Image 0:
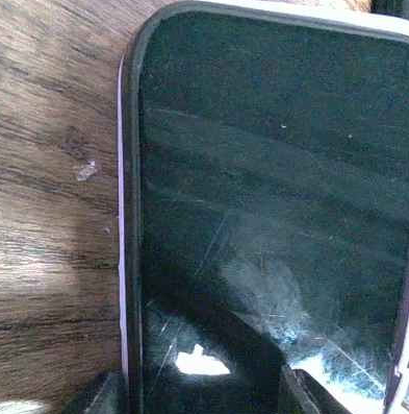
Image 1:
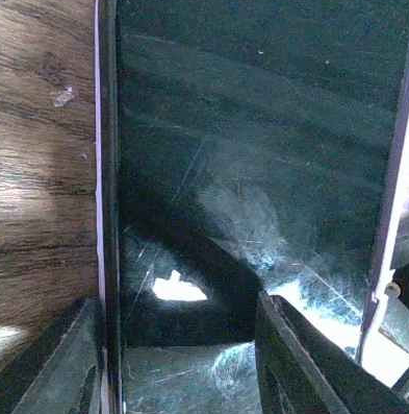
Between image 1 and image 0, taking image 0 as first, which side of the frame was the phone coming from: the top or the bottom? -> the bottom
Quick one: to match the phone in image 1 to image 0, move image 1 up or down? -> down
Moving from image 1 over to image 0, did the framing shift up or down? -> up
